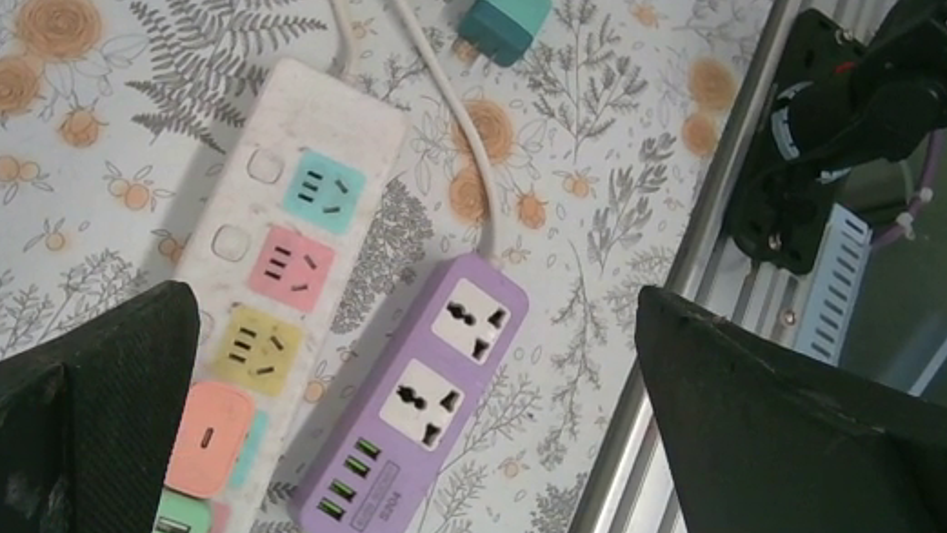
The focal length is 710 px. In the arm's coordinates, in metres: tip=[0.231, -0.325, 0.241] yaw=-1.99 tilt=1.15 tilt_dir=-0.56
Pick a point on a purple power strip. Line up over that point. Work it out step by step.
Purple power strip: pixel (368, 481)
Spot straight below the gripper: (291, 353)
Error right in the image ≈ 0.039 m
Error up in the image ≈ -0.058 m
Image right, in the arm's axes = (cos(yaw), sin(yaw)) = (cos(-1.99), sin(-1.99)) = (-0.407, -0.913)
Image up, in the arm's axes = (-sin(yaw), cos(yaw)) = (0.913, -0.407)
Move = error right × image right + error up × image up = 0.039 × (-0.407, -0.913) + (-0.058) × (0.913, -0.407) = (-0.069, -0.012) m
Target = tip + move = (0.231, -0.325) + (-0.069, -0.012) = (0.162, -0.337) m
Length of the move = √((-0.069)² + (-0.012)²) = 0.070 m
Already lined up (within 0.02 m)? 0.070 ≥ 0.02, so no
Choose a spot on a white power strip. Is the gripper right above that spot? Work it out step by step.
White power strip: pixel (266, 262)
Spot straight below the gripper: (291, 353)
Error right in the image ≈ -0.014 m
Error up in the image ≈ 0.043 m
Image right, in the arm's axes = (cos(yaw), sin(yaw)) = (cos(-1.99), sin(-1.99)) = (-0.407, -0.913)
Image up, in the arm's axes = (-sin(yaw), cos(yaw)) = (0.913, -0.407)
Move = error right × image right + error up × image up = -0.014 × (-0.407, -0.913) + 0.043 × (0.913, -0.407) = (0.045, -0.005) m
Target = tip + move = (0.231, -0.325) + (0.045, -0.005) = (0.276, -0.330) m
Length of the move = √(0.045² + (-0.005)²) = 0.045 m
Lined up (within 0.02 m)? 0.045 ≥ 0.02, so no
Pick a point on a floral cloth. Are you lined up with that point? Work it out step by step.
Floral cloth: pixel (57, 39)
Spot straight below the gripper: (291, 353)
Error right in the image ≈ -0.124 m
Error up in the image ≈ 0.157 m
Image right, in the arm's axes = (cos(yaw), sin(yaw)) = (cos(-1.99), sin(-1.99)) = (-0.407, -0.913)
Image up, in the arm's axes = (-sin(yaw), cos(yaw)) = (0.913, -0.407)
Move = error right × image right + error up × image up = -0.124 × (-0.407, -0.913) + 0.157 × (0.913, -0.407) = (0.194, 0.049) m
Target = tip + move = (0.231, -0.325) + (0.194, 0.049) = (0.425, -0.276) m
Length of the move = √(0.194² + 0.049²) = 0.200 m
Lined up (within 0.02 m)? 0.200 ≥ 0.02, so no
